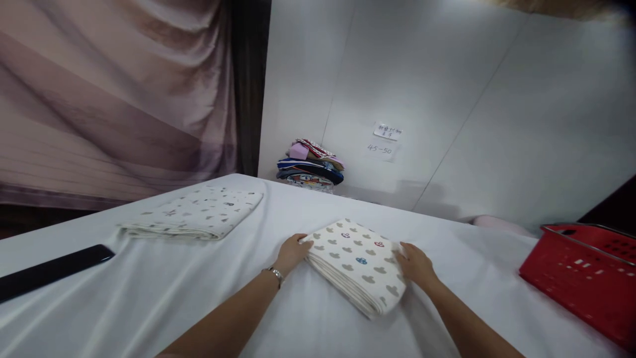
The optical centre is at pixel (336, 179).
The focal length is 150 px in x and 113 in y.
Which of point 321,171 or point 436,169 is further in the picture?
point 436,169

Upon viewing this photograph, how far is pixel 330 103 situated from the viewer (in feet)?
3.70

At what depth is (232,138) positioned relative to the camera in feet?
4.95

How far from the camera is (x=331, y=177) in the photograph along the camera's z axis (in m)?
1.08

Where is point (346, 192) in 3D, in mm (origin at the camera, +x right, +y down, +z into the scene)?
(93, 164, 1485)

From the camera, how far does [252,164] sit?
1.62m

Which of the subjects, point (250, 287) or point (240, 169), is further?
point (240, 169)

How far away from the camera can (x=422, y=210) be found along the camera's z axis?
1.57 meters

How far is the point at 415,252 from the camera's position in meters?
0.42

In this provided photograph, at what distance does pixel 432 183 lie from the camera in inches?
55.06

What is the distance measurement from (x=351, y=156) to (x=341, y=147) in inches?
5.27

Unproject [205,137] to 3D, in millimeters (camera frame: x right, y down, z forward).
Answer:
(-1015, -429, 1191)

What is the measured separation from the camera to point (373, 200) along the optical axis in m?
1.50

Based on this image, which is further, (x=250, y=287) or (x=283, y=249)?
(x=283, y=249)

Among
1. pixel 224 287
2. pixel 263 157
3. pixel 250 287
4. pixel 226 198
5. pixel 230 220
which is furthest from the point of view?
pixel 263 157

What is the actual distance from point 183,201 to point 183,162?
654 millimetres

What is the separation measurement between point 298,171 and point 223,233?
25.48 inches

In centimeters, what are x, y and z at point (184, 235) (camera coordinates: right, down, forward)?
(-42.2, 20.6, 42.6)

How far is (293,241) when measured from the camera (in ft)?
1.38

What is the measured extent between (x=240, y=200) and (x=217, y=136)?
3.406ft

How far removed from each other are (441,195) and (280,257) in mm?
1586

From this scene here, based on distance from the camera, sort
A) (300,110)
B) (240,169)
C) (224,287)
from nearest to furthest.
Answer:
(224,287), (300,110), (240,169)

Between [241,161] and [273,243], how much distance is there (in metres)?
1.55
